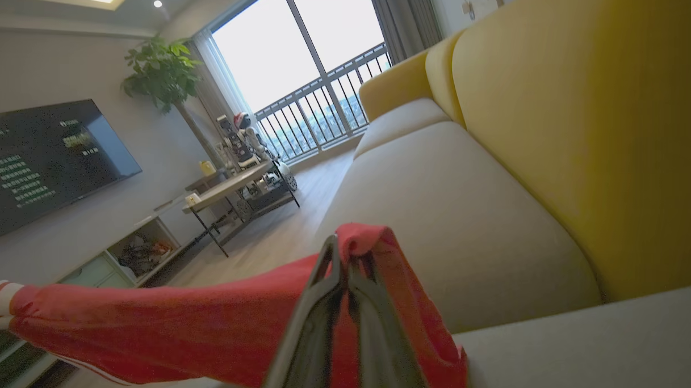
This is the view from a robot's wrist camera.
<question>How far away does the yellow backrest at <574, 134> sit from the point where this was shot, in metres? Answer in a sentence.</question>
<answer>In this image, the depth of the yellow backrest at <574, 134> is roughly 0.37 metres.</answer>
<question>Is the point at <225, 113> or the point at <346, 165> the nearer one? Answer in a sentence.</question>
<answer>Of the point at <225, 113> and the point at <346, 165>, the camera is closer to the point at <346, 165>.</answer>
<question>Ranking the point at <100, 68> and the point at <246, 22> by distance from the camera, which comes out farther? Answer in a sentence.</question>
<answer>Ranking the point at <100, 68> and the point at <246, 22> by depth, the farther comes out as the point at <246, 22>.</answer>
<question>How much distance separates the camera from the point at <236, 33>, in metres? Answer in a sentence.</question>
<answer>Relative to the camera, the point at <236, 33> sits at a depth of 3.18 metres.</answer>
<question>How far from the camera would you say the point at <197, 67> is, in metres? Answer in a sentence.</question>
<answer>Looking through the camera, the point at <197, 67> is about 3.19 metres away.</answer>
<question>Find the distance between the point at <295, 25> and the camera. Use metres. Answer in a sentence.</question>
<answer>The point at <295, 25> has a depth from the camera of 3.06 metres.</answer>
